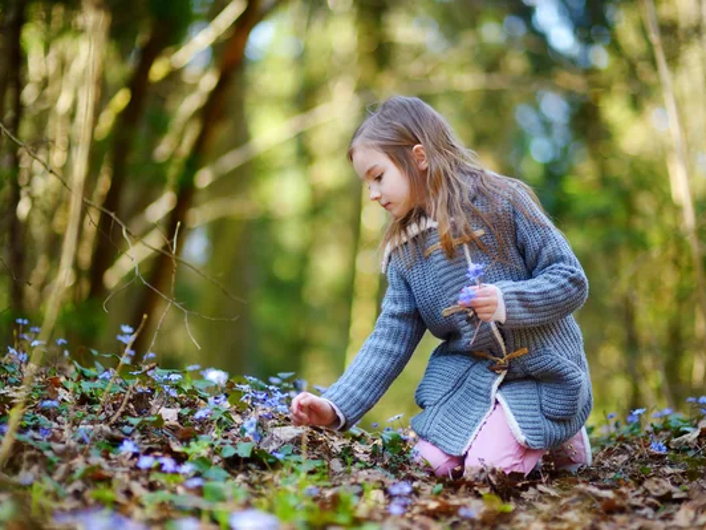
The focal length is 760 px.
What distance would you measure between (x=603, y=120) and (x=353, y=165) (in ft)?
17.8

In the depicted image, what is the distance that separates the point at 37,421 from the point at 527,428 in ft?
5.59

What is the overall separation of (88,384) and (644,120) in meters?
6.19

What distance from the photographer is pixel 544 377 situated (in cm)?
291

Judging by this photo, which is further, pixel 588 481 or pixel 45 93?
pixel 45 93

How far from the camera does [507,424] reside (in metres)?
2.85

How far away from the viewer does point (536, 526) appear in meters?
2.11

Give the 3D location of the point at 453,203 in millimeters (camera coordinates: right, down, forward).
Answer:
(393, -239, 2994)

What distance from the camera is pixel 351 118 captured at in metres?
11.0

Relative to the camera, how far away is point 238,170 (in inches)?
399

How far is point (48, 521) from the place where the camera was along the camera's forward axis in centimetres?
174

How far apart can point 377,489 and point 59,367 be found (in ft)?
5.54

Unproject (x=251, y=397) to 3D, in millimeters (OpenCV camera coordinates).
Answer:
(-421, 550, 3164)

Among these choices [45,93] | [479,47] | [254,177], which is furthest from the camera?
[254,177]

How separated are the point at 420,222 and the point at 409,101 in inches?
19.8

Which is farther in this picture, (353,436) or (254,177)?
(254,177)

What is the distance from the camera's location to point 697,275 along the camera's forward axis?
14.8ft

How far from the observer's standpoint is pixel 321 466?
8.70 ft

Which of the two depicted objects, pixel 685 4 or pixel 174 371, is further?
pixel 685 4

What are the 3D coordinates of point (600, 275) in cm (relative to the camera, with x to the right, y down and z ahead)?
(257, 11, 794)

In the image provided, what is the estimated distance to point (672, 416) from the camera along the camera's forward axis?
396 centimetres

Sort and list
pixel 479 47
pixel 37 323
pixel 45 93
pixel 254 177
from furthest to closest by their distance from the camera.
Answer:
pixel 254 177 > pixel 479 47 > pixel 45 93 > pixel 37 323

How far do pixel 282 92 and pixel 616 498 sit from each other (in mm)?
10927
